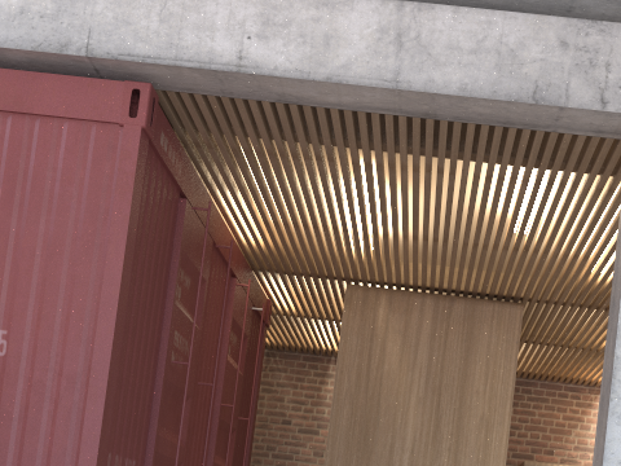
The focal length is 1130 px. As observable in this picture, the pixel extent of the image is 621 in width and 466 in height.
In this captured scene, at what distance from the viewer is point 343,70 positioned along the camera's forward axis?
584 cm

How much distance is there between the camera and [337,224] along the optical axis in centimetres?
815

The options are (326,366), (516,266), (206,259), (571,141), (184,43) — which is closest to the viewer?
(184,43)

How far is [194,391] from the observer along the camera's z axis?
780 centimetres

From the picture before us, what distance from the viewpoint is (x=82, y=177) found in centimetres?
594

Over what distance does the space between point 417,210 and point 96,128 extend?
7.85ft

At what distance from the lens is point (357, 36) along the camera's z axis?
19.3ft

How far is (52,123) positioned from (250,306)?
372 cm

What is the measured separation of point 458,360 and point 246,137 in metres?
3.32

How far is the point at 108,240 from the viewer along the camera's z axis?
5841 mm

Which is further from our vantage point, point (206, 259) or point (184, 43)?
point (206, 259)

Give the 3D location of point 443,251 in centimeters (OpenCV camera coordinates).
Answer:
(97, 13, 844)

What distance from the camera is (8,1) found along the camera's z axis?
20.0 feet

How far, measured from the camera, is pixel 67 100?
238 inches

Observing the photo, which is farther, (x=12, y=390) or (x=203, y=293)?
(x=203, y=293)

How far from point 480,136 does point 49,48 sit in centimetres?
221

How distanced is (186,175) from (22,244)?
1.39 m

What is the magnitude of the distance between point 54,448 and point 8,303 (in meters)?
0.76

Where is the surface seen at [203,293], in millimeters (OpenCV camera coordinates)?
(-704, 398, 7652)

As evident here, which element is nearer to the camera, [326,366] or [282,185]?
[282,185]

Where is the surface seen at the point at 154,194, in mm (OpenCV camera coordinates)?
(-839, -190, 6408)

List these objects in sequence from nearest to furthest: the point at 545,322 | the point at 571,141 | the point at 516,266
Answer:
the point at 571,141 → the point at 516,266 → the point at 545,322

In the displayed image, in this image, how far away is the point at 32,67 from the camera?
6.22m
